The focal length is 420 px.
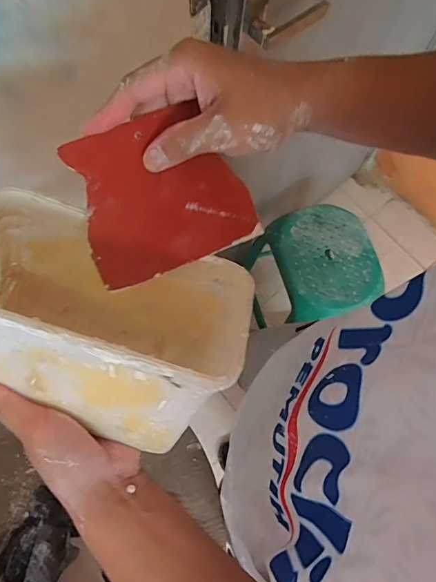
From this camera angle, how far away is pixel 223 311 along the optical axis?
1.143ft

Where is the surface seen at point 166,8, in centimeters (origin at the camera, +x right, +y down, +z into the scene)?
(-6.4, -35.0, 52.1)

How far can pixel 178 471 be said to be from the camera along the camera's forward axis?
2.196 feet

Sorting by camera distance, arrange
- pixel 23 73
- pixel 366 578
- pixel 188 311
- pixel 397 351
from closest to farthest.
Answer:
pixel 366 578, pixel 397 351, pixel 188 311, pixel 23 73

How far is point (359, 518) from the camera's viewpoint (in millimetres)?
224

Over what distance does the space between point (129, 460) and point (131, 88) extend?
10.60 inches

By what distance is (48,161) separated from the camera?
0.557 m

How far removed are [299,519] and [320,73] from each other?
31.0cm

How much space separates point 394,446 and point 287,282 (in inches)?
34.94

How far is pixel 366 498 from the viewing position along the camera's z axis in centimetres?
22.7

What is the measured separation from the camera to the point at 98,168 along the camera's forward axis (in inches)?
11.38

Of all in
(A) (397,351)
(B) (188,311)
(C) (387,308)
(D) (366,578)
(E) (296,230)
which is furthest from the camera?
(E) (296,230)

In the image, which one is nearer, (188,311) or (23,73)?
(188,311)

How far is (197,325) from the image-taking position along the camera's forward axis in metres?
0.360

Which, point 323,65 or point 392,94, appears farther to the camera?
point 392,94

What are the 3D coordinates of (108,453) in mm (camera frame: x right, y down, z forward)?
(-84, 125, 322)

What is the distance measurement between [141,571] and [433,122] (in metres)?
0.406

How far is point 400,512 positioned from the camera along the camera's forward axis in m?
0.200

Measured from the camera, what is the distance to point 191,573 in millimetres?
305

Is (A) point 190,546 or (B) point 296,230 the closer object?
(A) point 190,546

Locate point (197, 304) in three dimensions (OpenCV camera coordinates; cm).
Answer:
(-1.7, 1.1, 34.8)

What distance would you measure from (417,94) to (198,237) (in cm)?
20.2

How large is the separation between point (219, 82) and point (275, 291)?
4.351 ft
